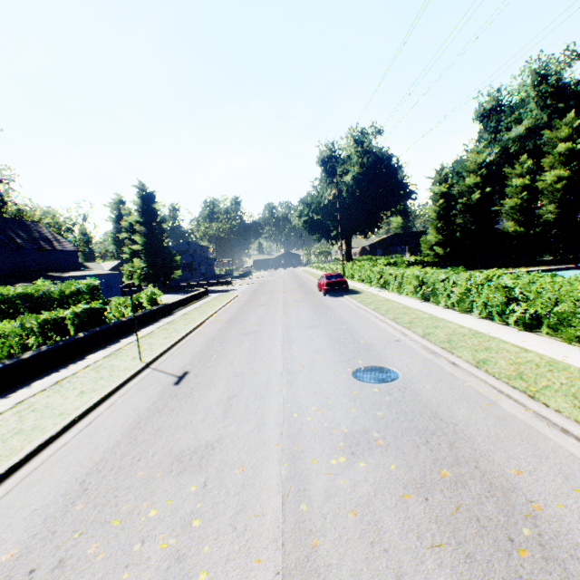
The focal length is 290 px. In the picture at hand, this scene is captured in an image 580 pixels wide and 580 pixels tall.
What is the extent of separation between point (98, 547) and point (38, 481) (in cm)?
207

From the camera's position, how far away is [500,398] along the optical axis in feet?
18.2

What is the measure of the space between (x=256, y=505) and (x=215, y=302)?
21.1 m

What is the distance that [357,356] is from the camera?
849 centimetres

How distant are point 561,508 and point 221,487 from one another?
4004 millimetres

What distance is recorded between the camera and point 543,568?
263cm

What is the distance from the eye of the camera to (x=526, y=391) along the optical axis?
548 cm

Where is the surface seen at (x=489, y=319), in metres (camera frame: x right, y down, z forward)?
(7.45, 1.10, 10.80)

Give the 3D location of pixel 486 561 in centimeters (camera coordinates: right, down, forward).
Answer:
(185, 256, 273)

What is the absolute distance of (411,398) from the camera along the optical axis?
5.84 m

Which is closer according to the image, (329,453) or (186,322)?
(329,453)

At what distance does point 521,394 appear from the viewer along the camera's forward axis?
5398 millimetres

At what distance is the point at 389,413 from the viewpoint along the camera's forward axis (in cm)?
536

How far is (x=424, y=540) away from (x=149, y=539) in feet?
9.83

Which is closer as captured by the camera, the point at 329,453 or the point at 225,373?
the point at 329,453

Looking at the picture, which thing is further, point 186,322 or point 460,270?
point 186,322

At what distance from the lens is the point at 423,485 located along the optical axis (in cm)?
367

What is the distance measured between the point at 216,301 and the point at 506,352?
20678mm

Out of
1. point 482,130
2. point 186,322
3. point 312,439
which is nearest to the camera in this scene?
point 312,439

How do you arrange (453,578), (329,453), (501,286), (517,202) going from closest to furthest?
(453,578) → (329,453) → (501,286) → (517,202)

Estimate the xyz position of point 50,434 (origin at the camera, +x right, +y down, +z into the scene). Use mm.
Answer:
(-4575, 2759, 5535)

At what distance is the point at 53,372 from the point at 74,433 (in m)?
5.00

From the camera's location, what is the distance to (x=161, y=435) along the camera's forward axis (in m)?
5.34
